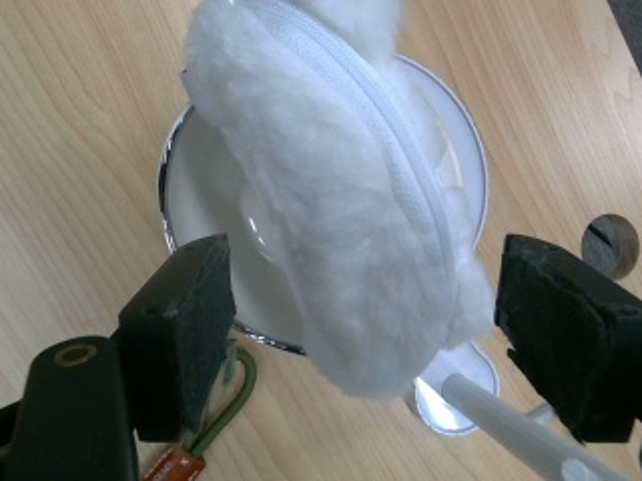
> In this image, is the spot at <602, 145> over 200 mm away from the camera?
Yep
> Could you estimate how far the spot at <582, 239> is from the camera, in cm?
31 cm
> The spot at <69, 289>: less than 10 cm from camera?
Nope
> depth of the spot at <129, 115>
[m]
0.25 m
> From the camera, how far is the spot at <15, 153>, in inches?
10 in
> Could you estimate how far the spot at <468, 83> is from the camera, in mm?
289 mm
